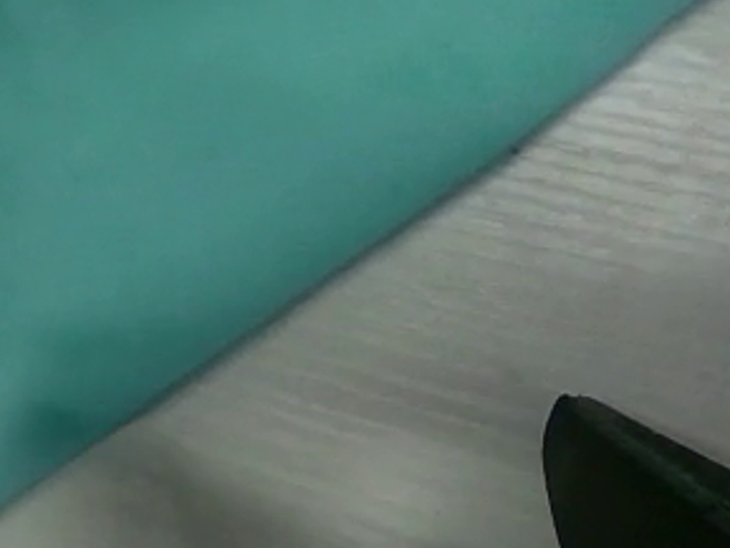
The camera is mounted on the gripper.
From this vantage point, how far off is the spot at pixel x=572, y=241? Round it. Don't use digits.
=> fifteen centimetres
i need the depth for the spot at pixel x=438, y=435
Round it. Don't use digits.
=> sixteen centimetres
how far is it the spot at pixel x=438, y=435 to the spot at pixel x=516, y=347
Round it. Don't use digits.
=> two centimetres
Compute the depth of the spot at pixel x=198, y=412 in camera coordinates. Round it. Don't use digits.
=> seventeen centimetres
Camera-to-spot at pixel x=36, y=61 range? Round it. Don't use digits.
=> eighteen centimetres
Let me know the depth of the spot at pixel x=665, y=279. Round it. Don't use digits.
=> fifteen centimetres
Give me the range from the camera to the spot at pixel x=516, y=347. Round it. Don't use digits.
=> fifteen centimetres
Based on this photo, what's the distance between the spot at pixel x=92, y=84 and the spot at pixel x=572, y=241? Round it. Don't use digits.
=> nine centimetres
